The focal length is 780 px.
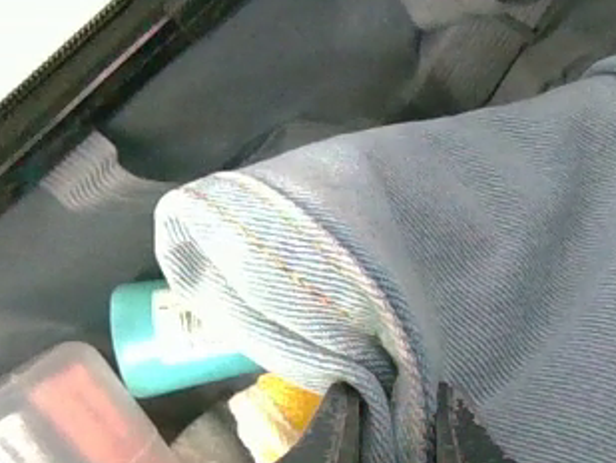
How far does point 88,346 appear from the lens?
0.25m

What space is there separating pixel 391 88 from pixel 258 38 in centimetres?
5.6

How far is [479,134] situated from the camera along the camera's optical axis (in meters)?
0.17

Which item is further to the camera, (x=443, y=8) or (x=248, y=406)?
(x=443, y=8)

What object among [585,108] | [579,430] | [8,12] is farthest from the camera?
[8,12]

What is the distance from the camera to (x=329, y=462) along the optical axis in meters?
0.10

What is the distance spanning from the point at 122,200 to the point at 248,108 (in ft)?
0.15

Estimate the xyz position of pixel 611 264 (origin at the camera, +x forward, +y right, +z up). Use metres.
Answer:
(0.171, 0.069, -0.007)

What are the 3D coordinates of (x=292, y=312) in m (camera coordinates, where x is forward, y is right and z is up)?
(0.134, -0.002, -0.014)

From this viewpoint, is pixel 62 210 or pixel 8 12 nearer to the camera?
pixel 62 210

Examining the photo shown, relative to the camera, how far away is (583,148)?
0.603ft

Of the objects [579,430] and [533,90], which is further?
[533,90]

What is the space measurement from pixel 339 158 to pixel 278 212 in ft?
0.07

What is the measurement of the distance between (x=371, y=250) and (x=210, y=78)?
0.12m

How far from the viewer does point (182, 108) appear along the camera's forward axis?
0.23 metres

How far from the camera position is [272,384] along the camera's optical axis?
160 mm

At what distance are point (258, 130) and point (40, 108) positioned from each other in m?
0.07

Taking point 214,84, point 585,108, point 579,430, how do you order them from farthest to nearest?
point 214,84 → point 585,108 → point 579,430

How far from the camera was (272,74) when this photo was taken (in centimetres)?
24.2

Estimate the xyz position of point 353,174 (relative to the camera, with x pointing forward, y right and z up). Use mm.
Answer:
(145, 9, 10)

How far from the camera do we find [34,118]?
21.2 cm

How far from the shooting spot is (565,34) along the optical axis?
0.900 ft
